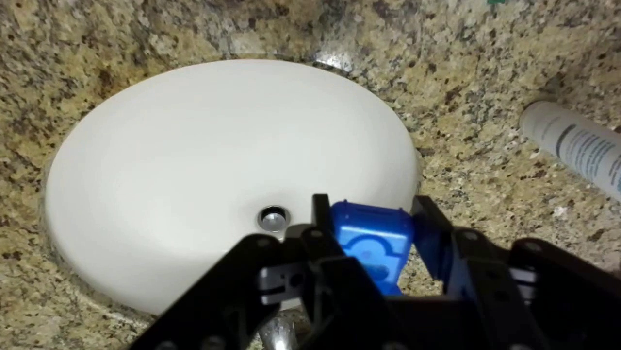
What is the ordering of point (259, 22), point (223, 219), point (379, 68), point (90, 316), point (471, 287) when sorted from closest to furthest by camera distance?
1. point (471, 287)
2. point (259, 22)
3. point (379, 68)
4. point (223, 219)
5. point (90, 316)

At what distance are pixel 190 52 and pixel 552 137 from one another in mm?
318

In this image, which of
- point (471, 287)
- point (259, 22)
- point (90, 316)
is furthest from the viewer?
point (90, 316)

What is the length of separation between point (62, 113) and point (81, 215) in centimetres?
11.7

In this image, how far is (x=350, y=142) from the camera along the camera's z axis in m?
0.35

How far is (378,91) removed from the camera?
12.90 inches

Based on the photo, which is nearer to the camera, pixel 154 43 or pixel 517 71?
pixel 154 43

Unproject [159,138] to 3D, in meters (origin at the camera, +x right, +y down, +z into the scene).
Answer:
(-0.143, -0.036, 0.339)

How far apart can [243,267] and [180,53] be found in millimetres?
247

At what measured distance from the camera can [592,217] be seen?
17.30 inches

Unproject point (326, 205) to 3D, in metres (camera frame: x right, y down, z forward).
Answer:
(0.007, 0.012, 0.152)

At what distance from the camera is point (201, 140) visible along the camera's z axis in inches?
13.52

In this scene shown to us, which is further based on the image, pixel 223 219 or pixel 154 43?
pixel 223 219

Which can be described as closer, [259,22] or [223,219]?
[259,22]

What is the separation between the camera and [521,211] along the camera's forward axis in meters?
0.42

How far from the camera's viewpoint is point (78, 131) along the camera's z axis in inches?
12.83

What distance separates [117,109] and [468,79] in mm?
320

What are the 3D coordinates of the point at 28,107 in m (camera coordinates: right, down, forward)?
(-0.243, -0.060, 0.308)

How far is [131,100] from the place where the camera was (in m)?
0.32

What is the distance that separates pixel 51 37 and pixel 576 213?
570 millimetres

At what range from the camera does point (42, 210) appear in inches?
14.24

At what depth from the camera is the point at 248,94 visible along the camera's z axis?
0.32m

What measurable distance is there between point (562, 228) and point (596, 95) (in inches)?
6.92
